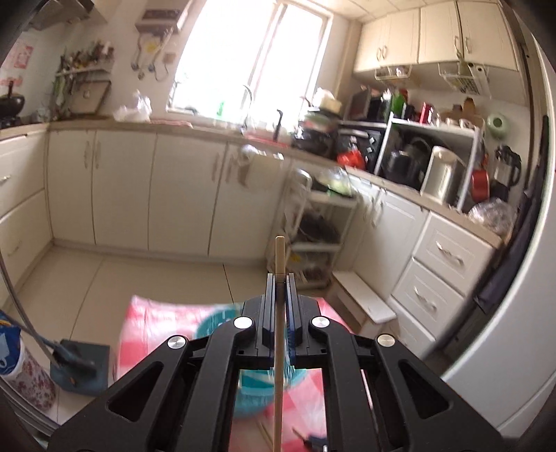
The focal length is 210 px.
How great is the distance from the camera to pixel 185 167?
98.8 centimetres

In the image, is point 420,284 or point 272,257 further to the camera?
point 272,257

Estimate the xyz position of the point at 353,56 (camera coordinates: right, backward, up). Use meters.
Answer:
(0.707, -1.400, 1.554)

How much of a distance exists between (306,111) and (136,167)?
1.214 meters

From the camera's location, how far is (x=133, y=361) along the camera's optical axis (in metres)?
0.243

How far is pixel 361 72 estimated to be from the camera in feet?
4.488

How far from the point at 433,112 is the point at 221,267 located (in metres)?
1.636

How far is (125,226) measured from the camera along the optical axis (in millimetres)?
984

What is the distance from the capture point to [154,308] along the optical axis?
37.8 centimetres

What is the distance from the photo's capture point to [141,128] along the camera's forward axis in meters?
0.816

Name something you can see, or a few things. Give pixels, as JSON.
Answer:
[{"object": "teal holder", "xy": [215, 323]}]

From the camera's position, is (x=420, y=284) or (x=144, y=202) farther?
(x=144, y=202)

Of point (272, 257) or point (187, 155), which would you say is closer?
point (187, 155)

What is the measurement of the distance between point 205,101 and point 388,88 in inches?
57.30

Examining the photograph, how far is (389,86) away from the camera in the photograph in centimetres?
128.4

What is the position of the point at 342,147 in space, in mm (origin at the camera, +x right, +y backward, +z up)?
(528, -1572, 622)

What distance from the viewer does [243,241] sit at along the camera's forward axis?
4.243 feet

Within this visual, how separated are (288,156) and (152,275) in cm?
102.2
